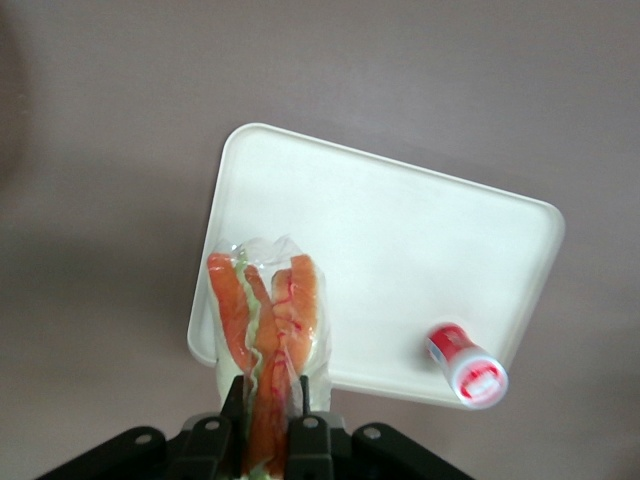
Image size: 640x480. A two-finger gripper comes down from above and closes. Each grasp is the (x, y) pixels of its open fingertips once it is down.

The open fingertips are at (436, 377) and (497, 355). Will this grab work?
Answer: Yes

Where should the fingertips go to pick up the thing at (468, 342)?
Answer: [[440, 390], [497, 346]]

